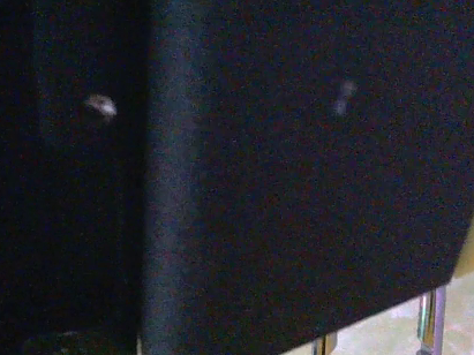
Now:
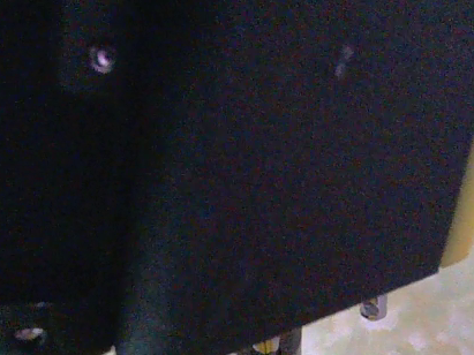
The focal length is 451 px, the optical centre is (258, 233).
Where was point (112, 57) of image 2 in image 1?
moved
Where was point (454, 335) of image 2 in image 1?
[467, 326]
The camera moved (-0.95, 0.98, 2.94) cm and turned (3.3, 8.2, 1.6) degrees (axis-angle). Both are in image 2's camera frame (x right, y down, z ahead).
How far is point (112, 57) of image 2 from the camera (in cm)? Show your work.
In image 1: it moved, so can't triangulate
Depth ≈ 3.7 cm
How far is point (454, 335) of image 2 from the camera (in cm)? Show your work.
In image 1: (467, 326)
Lens distortion: small
With the camera's turn undone = (467, 326) rotated by (-3.3, -8.2, -1.6) degrees = (398, 343)
Shift in x = 398 − 454 = -56 px
Pixels from centre = 398 − 258 = 140 px
Depth = (focal length × move right − pixels from centre × move ahead) / shift = (451 × (-0.95) − 140 × 2.94) / (-56) = (-428.45 − 411.6) / (-56) = -840.05 / (-56) = 15.0 cm
